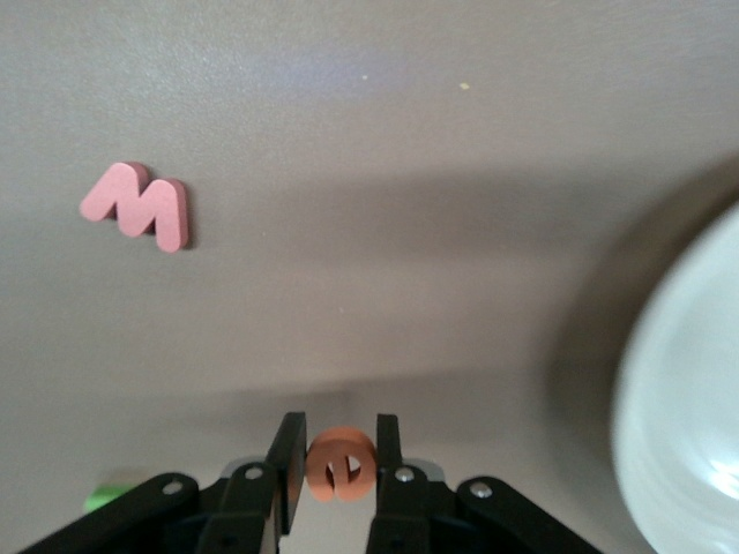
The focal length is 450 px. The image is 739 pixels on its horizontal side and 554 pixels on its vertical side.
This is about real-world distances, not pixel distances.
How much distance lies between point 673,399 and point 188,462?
0.205 meters

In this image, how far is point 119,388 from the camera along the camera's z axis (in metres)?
0.185

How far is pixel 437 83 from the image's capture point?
0.150 m

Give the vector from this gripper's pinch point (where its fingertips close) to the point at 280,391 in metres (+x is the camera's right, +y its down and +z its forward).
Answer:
(-0.028, -0.013, 0.021)

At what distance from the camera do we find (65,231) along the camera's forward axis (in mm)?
166

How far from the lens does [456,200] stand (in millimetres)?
162

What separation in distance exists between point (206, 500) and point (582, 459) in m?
0.158

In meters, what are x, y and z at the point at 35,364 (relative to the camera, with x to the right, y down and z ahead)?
(-0.139, 0.035, 0.182)

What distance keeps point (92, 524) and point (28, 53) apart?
0.489 feet

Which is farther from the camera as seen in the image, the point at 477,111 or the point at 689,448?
the point at 689,448

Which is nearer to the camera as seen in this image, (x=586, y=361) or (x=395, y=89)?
(x=395, y=89)

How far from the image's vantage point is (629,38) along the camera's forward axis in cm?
14.6

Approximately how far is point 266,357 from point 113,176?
8.6 cm

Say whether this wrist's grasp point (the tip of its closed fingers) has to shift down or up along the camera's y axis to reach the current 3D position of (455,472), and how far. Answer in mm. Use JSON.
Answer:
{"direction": "down", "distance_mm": 26}

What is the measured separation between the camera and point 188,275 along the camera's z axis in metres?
0.171

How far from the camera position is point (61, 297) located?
174mm

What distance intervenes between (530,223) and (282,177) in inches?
3.61

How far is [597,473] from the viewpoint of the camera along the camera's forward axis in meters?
0.195

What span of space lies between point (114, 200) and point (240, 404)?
9.3cm

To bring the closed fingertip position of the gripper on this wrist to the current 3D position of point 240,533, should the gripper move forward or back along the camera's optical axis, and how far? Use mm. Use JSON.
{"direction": "back", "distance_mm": 75}

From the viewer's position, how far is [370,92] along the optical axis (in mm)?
151

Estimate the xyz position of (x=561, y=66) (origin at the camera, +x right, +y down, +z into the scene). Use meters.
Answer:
(0.063, -0.071, 0.148)

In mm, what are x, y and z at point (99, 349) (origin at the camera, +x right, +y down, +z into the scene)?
(-111, 29, 180)

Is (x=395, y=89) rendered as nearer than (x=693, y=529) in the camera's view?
Yes

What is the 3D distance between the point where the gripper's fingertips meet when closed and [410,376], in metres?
0.038
